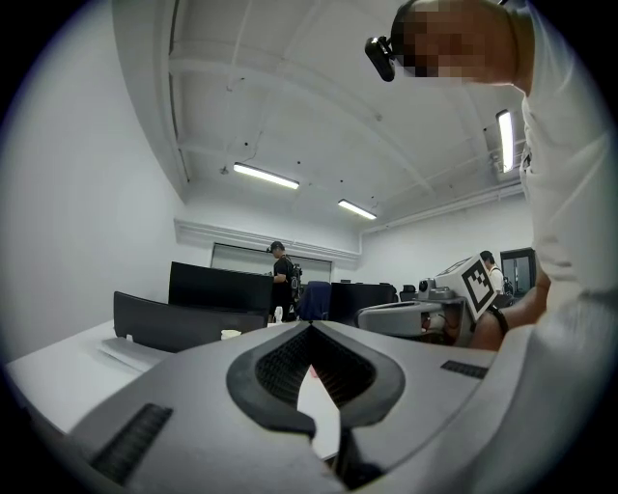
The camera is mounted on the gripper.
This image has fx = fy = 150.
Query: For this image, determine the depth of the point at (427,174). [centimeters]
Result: The range from the camera to the point at (427,174) is 242.3 cm.
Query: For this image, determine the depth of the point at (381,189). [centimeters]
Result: The range from the camera to the point at (381,189) is 327.6 cm.
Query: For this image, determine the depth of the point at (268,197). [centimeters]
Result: The range from the camera to the point at (268,197) is 383.5 cm.
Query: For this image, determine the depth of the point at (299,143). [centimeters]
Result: The range from the camera to the point at (299,143) is 229.4 cm.
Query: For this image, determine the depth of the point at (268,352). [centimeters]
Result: The range from the camera to the point at (268,352) is 6.1 cm.
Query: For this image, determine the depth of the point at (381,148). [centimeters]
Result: The range from the camera to the point at (381,148) is 203.8 cm.
